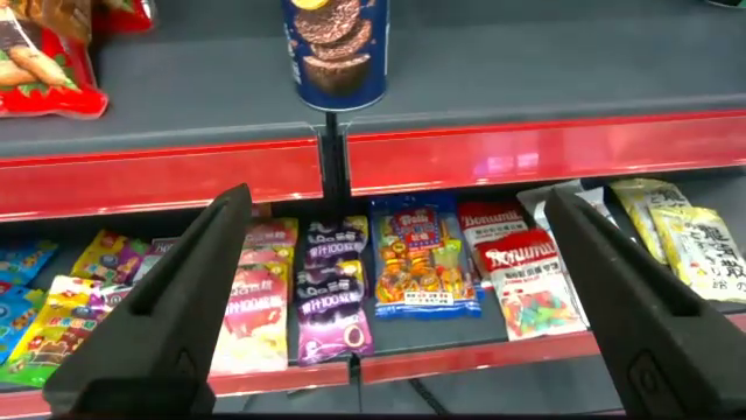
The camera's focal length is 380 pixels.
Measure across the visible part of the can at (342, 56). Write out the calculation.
Real span ≈ 6.1 cm
Opposite edges: (290, 56), (386, 56)
Span in the image = 386 - 290 = 96 px
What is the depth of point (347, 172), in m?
0.25
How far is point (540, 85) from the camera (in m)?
0.28
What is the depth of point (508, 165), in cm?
25.8
